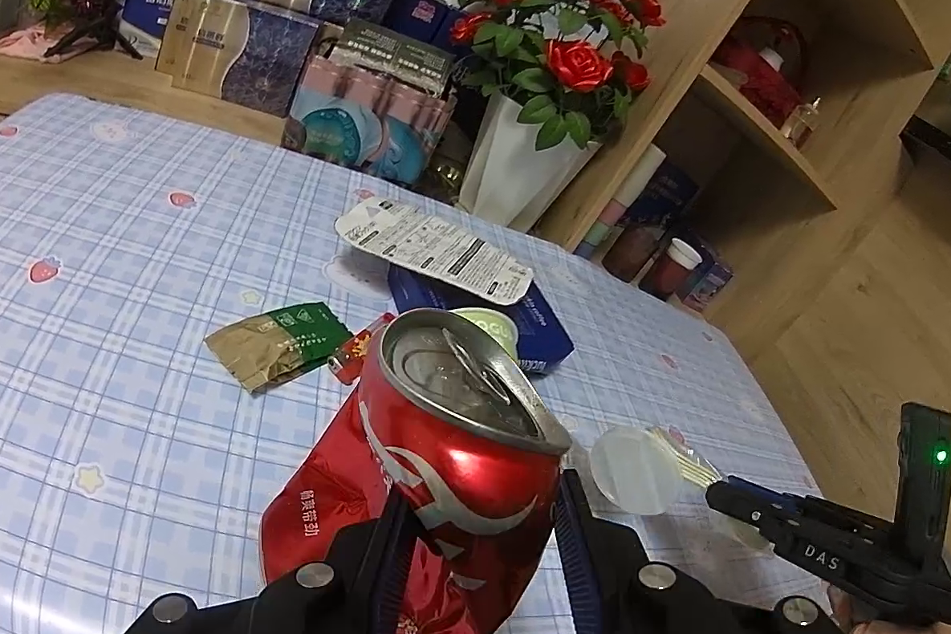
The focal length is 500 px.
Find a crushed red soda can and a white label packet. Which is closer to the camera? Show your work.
Crushed red soda can: pixel (444, 421), depth ≈ 9.9 cm
White label packet: pixel (408, 236), depth ≈ 41.5 cm
Comparison: 9.9 < 41.5
Answer: crushed red soda can
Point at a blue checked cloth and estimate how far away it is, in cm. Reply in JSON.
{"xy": [95, 465], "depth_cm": 19.9}
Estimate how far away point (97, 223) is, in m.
0.307
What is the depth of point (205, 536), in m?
0.213
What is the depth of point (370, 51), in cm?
61.9
